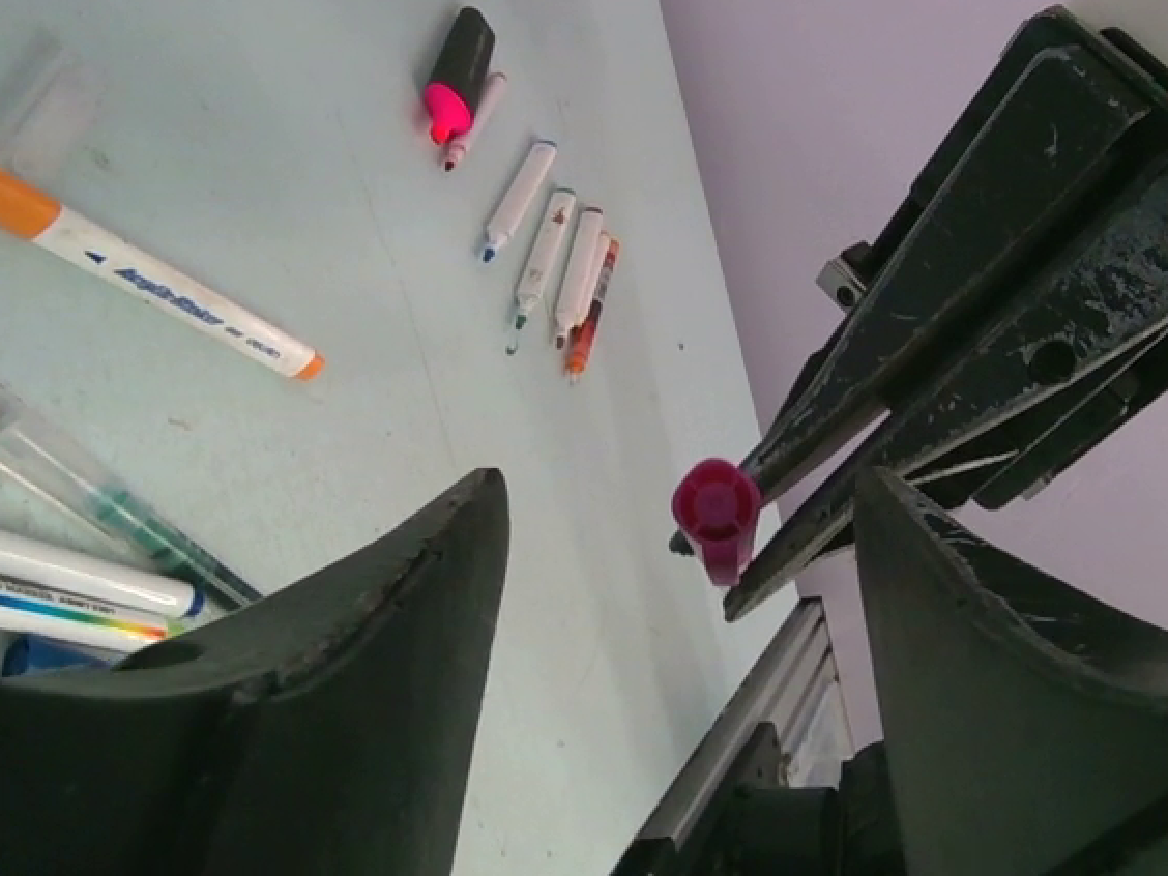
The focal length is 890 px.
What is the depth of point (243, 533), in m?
0.268
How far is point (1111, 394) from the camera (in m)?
0.193
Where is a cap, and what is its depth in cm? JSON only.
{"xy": [715, 500], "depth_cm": 17.1}
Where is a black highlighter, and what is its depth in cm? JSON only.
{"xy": [458, 73], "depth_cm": 41.1}
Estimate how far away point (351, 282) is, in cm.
33.6
